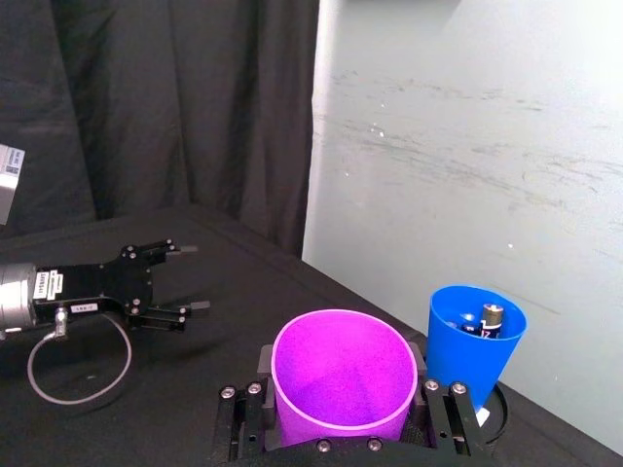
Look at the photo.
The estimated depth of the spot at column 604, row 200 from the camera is 57.5 cm.
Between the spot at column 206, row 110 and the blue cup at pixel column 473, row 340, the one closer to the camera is the blue cup at pixel column 473, row 340.
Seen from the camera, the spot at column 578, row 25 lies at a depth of 54.7 cm.
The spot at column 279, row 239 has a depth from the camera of 103.9 cm.
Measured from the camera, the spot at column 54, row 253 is 65.1 cm away.
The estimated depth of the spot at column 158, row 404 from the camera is 38.6 cm.
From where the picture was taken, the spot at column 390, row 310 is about 95.7 cm away.
